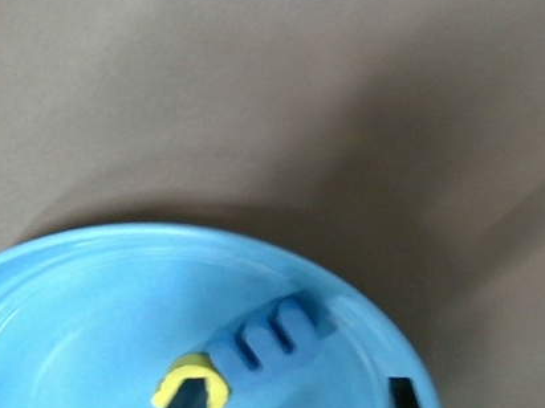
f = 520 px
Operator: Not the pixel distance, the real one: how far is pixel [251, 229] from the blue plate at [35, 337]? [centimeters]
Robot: 8.5 cm
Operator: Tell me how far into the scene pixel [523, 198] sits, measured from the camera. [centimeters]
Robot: 17.1 cm
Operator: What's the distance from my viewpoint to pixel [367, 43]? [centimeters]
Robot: 15.7 cm
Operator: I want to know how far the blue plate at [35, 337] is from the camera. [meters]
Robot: 0.188 m
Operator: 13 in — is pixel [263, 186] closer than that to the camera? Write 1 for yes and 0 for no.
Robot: 1
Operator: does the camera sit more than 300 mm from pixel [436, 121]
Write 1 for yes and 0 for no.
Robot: 0
